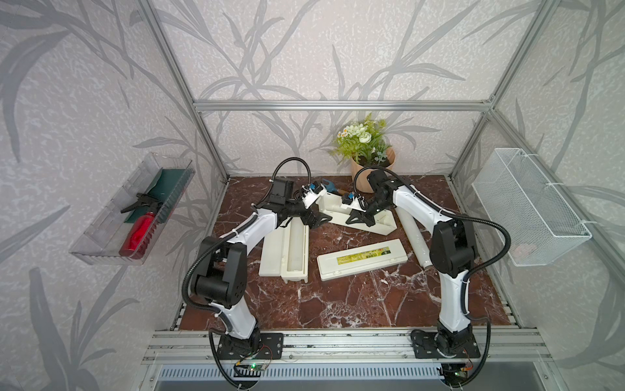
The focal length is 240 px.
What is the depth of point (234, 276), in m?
0.472
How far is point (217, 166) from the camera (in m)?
1.163
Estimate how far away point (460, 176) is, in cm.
122.1
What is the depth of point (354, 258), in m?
0.912
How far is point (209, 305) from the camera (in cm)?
51.2
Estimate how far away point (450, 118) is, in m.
1.037
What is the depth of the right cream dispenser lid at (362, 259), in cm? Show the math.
Edge pixels: (359, 247), (364, 271)
Physical span ~ 9.2 cm
Apparent span = sqrt((364 - 359)**2 + (271 - 247)**2) = 25 px
Distance from the camera = focal length * physical span / apparent span = 240 * 9.2 / 25 = 88.3 cm
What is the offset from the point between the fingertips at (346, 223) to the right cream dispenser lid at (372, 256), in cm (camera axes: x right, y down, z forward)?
9.9, 13.1, 1.5
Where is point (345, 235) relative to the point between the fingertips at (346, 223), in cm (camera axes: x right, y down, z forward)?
0.4, 6.4, 11.4
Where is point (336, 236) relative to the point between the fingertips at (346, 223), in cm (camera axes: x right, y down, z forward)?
-3.7, 6.9, 11.1
